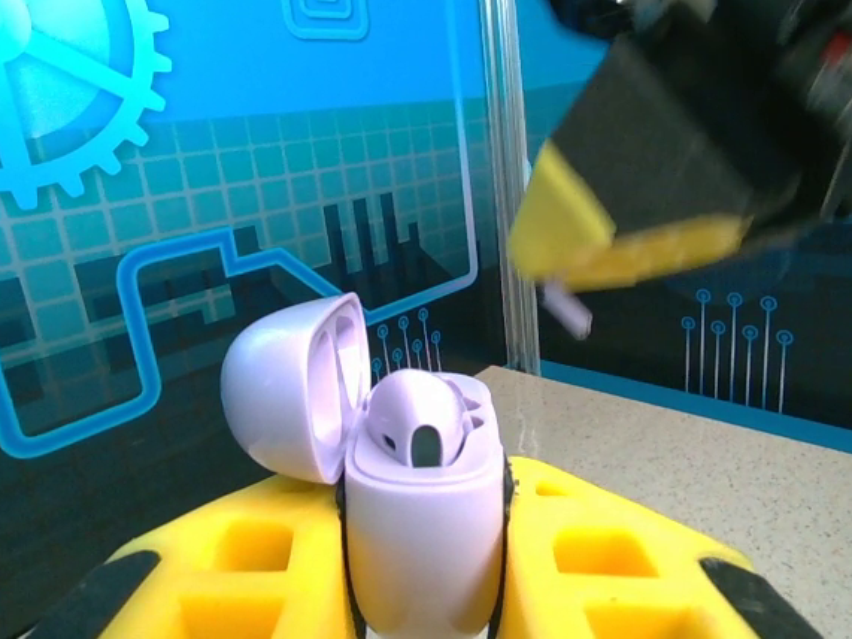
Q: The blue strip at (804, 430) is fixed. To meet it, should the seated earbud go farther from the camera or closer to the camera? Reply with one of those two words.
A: farther
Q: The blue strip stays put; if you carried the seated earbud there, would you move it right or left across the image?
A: right
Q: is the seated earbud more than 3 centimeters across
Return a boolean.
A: False
